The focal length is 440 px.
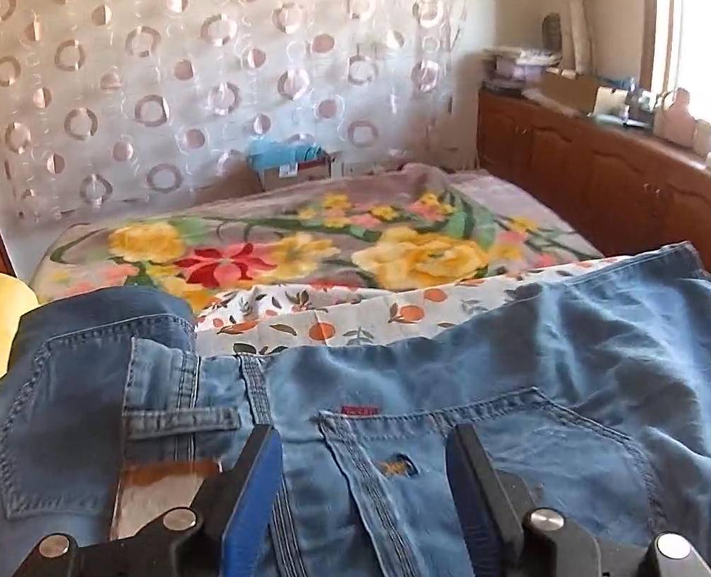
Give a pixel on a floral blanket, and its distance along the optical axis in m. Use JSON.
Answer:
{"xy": [304, 250], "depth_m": 1.010}

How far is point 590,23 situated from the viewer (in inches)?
64.02

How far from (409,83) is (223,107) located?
85.0cm

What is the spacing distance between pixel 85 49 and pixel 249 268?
1.351 meters

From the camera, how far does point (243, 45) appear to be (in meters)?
1.616

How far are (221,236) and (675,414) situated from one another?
1.044 m

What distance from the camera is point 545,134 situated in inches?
67.31

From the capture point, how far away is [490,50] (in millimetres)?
1910

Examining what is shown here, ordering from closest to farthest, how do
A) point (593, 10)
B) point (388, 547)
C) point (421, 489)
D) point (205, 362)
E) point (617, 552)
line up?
point (617, 552) < point (388, 547) < point (421, 489) < point (205, 362) < point (593, 10)

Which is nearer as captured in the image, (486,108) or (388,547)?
(388,547)

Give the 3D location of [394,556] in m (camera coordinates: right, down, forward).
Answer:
(0.016, 0.110, 0.157)

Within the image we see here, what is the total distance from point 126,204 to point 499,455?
1.951 metres

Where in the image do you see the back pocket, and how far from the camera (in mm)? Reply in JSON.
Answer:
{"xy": [411, 472], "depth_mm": 194}

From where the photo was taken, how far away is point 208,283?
2.949ft

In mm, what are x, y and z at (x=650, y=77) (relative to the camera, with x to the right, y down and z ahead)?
(1273, -971, 1455)

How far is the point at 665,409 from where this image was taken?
0.219 m

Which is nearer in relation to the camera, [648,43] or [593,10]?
[648,43]

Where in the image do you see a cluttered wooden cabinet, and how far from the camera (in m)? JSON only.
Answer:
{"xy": [625, 172], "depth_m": 1.357}

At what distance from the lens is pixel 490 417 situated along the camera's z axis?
23.5 cm

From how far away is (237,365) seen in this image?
225mm
